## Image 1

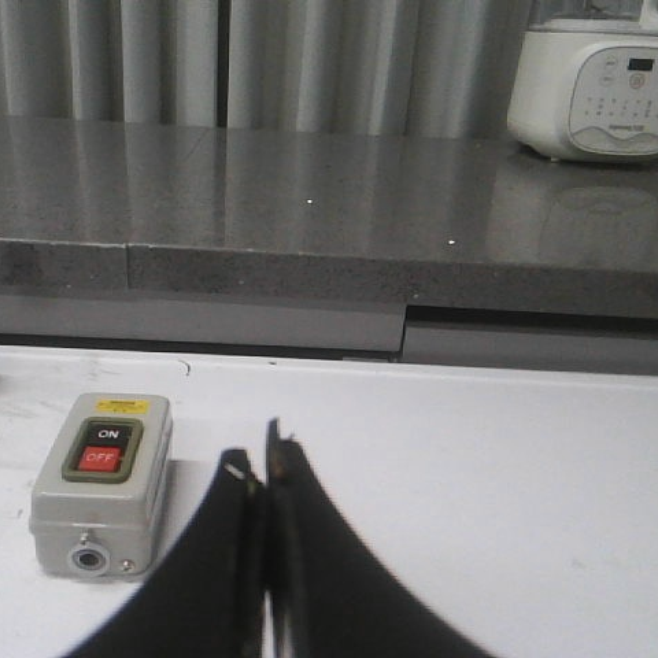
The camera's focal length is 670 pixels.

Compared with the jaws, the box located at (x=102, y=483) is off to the left.
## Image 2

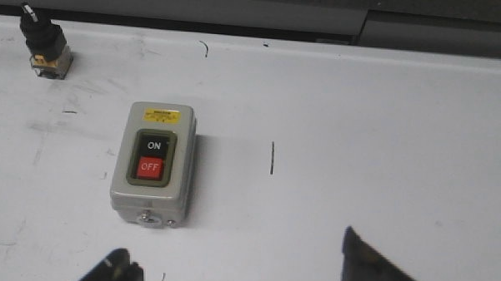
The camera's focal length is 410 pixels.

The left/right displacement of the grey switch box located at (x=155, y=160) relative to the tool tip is 0.065 meters left.
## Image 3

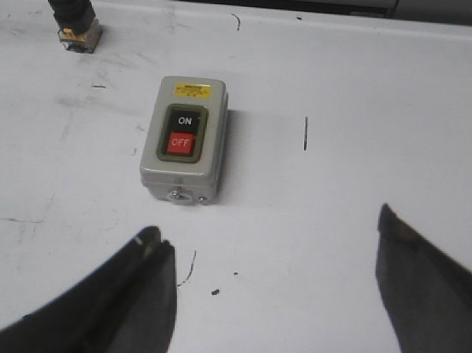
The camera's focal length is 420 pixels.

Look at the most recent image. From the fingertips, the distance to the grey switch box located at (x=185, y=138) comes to 0.219 meters.
